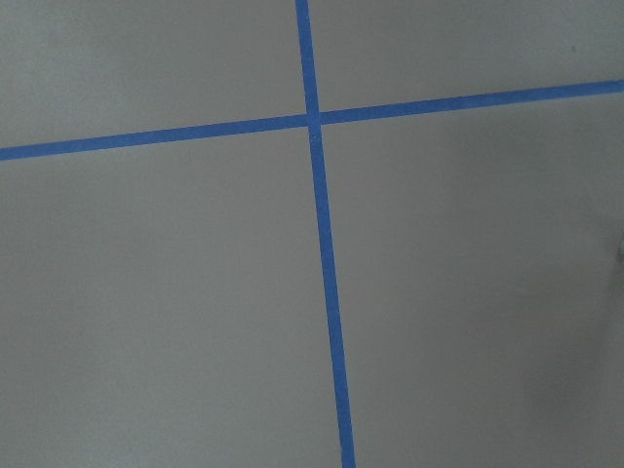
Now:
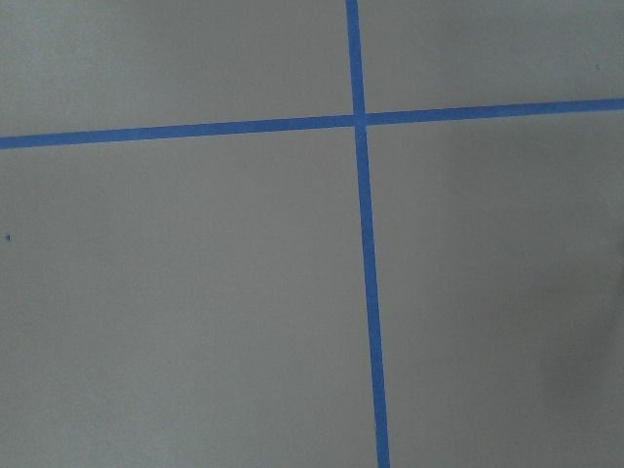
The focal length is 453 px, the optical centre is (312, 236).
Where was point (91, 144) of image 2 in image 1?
[34, 158]
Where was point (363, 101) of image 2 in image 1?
[316, 100]
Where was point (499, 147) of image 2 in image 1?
[467, 142]
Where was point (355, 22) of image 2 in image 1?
[305, 16]
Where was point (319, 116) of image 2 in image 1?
[270, 117]
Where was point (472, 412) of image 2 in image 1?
[448, 434]
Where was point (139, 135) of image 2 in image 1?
[83, 146]
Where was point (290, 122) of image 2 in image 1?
[239, 125]
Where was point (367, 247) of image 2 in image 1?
[325, 255]
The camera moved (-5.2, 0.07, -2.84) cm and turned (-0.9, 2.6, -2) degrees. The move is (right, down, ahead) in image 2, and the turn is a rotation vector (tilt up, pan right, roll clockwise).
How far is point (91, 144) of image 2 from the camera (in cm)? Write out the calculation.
In image 1: (34, 158)
Lens distortion: small
Without the rotation = (34, 158) rotated by (0.9, -2.6, 2) degrees = (7, 138)
Disparity in x = 7 − 91 = -84 px
Pixels from centre = 7 − 312 = -305 px
Depth = (focal length × move right − pixels from centre × move ahead) ÷ disparity = (453 × (-5.2) − (-305) × (-2.84)) ÷ (-84) = (-2355.6 − 866.2) ÷ (-84) = -3221.8 ÷ (-84) = 38.4 cm
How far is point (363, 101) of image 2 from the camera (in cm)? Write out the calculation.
In image 1: (316, 100)
Lens distortion: small
Without the rotation = (316, 100) rotated by (0.9, -2.6, 2) degrees = (300, 92)
Disparity in x = 300 − 363 = -63 px
Pixels from centre = 300 − 312 = -12 px
Depth = (focal length × move right − pixels from centre × move ahead) ÷ disparity = (453 × (-5.2) − (-12) × (-2.84)) ÷ (-63) = (-2355.6 − 34.08) ÷ (-63) = -2389.68 ÷ (-63) = 37.9 cm
